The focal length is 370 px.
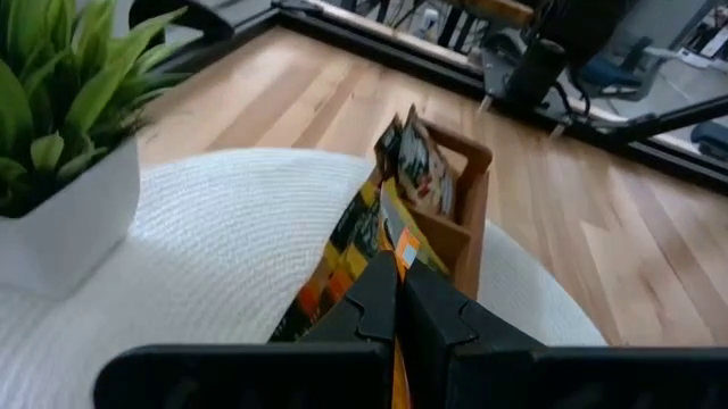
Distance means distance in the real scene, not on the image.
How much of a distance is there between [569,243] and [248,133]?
0.987ft

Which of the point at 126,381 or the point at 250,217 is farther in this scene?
the point at 250,217

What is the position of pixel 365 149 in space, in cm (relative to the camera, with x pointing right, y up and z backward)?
(-0.1, 5.5, -35.0)

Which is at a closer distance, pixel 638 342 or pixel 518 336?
pixel 518 336

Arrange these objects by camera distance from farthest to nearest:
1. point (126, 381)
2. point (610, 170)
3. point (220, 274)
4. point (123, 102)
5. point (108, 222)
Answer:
point (610, 170) → point (220, 274) → point (108, 222) → point (123, 102) → point (126, 381)

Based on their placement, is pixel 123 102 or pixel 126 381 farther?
pixel 123 102

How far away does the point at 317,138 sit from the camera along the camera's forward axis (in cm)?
34.0

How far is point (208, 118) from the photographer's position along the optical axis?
12.35 inches

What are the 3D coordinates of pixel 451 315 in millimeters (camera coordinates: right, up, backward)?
(16, -20, -68)

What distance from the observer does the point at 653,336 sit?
274 millimetres

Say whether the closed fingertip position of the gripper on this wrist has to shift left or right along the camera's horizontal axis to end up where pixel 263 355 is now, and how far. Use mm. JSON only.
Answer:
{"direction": "left", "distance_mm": 20}

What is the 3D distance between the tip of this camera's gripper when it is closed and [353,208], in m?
0.087

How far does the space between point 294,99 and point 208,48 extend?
0.100 metres

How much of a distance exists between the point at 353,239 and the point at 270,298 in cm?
7.0

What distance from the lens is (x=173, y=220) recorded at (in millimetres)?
225

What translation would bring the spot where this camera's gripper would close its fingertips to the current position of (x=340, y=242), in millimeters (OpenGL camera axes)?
(-22, 3, -62)

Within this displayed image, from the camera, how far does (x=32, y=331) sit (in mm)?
162

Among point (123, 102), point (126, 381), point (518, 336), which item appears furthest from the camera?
point (123, 102)

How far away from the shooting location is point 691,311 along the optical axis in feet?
1.015

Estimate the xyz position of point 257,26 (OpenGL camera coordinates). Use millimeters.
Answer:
(-138, 229, -463)

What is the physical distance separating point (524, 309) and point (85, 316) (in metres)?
0.258

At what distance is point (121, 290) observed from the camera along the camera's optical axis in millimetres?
186

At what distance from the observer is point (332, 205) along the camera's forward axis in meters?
0.276

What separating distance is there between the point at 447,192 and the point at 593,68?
2766mm

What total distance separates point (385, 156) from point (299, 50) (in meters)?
0.317

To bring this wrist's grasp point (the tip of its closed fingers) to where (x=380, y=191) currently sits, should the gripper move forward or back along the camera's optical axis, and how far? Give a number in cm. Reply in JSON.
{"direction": "forward", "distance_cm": 9.3}

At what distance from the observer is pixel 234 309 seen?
197 mm
